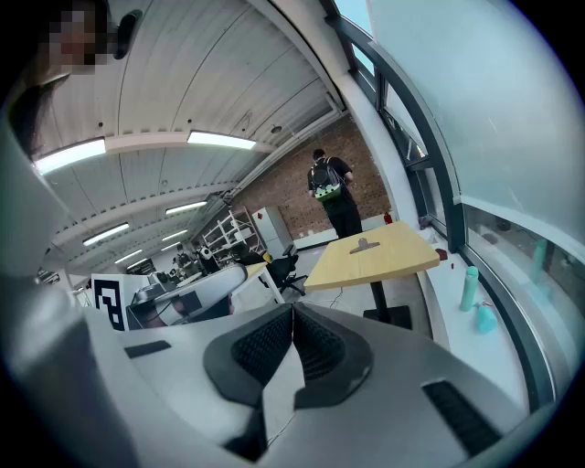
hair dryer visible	No.
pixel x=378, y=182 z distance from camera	235 cm.
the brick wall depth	330 cm.
